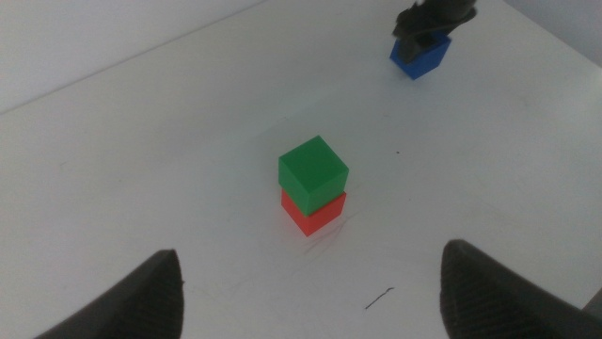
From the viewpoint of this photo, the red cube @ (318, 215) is 17.6 in away.
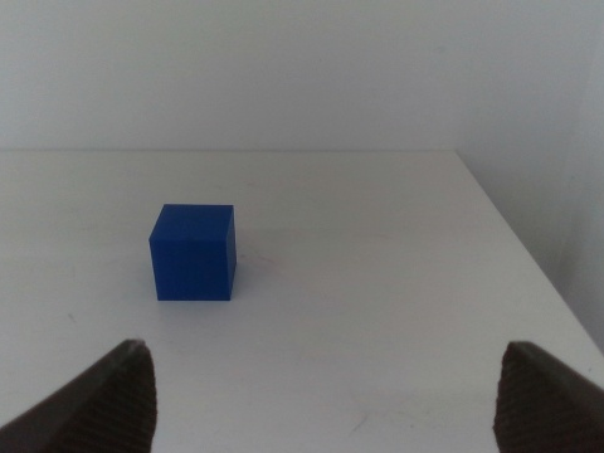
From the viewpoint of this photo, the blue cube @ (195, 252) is 15.2 in away.
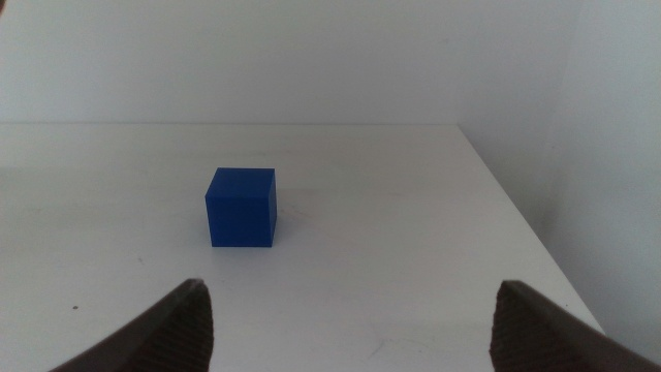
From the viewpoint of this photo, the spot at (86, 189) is 19.0 in away.
